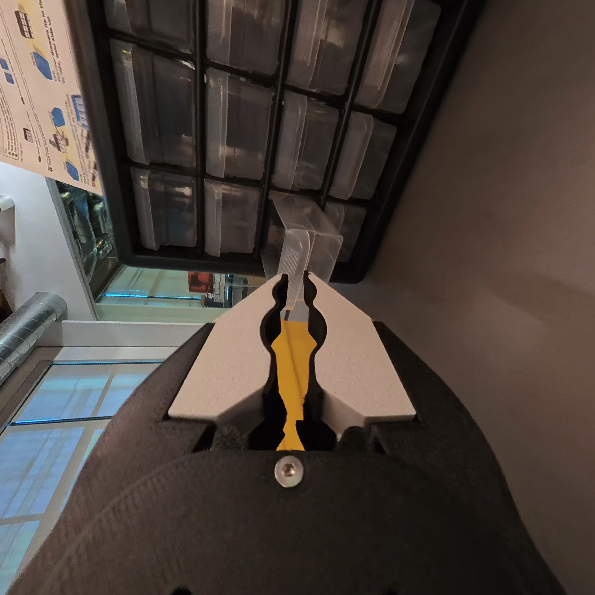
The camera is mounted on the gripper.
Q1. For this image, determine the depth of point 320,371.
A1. about 7.6 cm

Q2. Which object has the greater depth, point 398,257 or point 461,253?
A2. point 398,257

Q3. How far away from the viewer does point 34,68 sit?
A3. about 34.6 cm

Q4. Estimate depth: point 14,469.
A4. about 213.9 cm

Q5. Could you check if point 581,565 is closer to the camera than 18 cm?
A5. yes

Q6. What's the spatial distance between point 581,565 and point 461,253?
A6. about 13.9 cm

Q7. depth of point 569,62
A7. about 10.6 cm

